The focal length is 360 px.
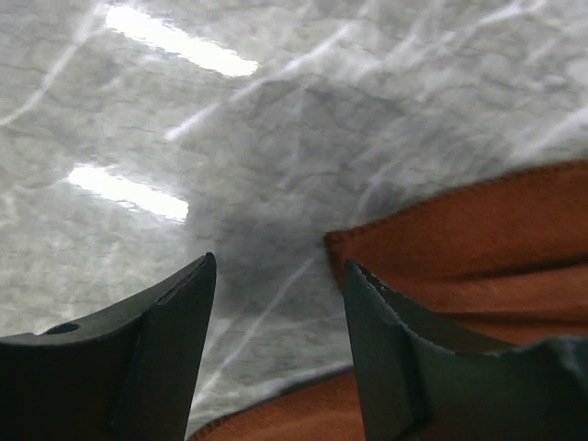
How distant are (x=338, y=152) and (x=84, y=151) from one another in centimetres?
10.0

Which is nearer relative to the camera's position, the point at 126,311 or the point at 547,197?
the point at 126,311

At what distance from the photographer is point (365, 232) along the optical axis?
0.156m

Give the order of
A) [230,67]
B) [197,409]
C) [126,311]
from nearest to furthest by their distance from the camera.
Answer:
[126,311] < [230,67] < [197,409]

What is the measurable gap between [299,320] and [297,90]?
0.336ft

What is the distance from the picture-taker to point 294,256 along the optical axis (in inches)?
6.30

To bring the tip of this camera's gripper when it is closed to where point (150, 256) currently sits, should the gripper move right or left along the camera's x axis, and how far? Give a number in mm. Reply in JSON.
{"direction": "left", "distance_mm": 56}

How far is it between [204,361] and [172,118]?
4.48 inches

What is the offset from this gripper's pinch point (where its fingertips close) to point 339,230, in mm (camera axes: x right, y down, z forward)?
(26, -15, 8)

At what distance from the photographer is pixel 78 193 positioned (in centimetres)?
14.4

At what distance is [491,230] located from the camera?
6.16 inches

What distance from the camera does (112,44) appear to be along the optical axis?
0.422ft

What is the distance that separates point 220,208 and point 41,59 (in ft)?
0.273

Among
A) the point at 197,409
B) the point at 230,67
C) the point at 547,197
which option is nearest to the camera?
the point at 230,67

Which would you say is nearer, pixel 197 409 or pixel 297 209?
pixel 297 209

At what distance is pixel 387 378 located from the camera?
83 millimetres

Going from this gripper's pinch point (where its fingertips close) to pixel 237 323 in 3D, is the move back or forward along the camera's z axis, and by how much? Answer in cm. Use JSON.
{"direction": "forward", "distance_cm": 1.9}

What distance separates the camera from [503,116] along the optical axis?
5.79 inches

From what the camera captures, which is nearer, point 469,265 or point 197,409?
point 469,265

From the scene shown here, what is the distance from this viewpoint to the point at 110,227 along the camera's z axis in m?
0.150

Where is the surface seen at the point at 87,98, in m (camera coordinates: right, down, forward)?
(-0.077, -0.047, 0.134)

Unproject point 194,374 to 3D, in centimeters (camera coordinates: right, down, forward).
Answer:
(-3.4, 5.2, 12.3)

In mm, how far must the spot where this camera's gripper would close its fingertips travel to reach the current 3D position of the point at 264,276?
16

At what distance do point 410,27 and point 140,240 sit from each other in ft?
0.450

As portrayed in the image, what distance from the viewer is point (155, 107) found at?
136 millimetres

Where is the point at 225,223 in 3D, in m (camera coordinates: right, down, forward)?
(-0.028, 0.000, 0.153)

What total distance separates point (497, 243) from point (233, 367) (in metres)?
0.136
